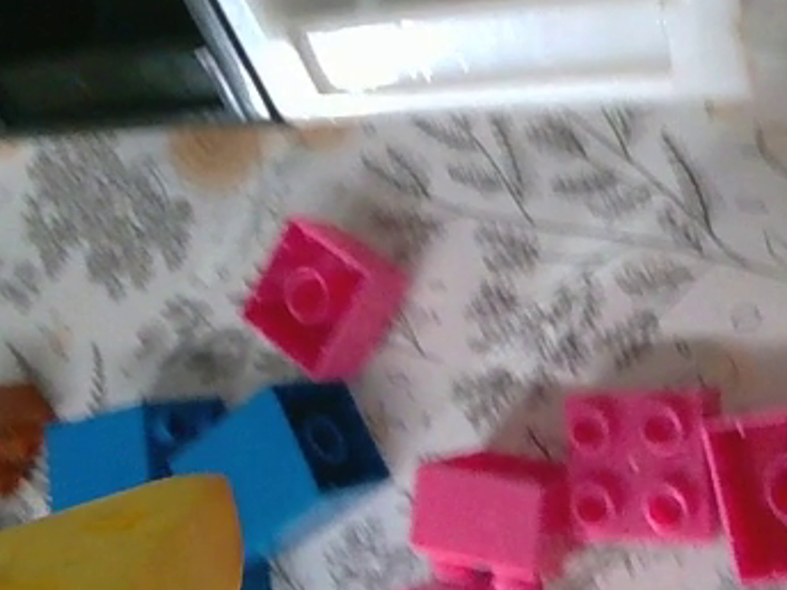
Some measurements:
The small blue plastic brick at pixel (296, 451) or the blue lego at pixel (113, 451): which is farther from the fingertips of the gripper?
=> The blue lego
Are the fingers to the left of the pink brick at pixel (326, 300)?
=> No
Moving the gripper 30 centimeters ahead, are its fingertips left short of the pink brick at pixel (326, 300)?
=> No
Which is it in the photo: is the pink brick at pixel (326, 300) up or down from the small blue plastic brick at pixel (296, 451)?
=> Up
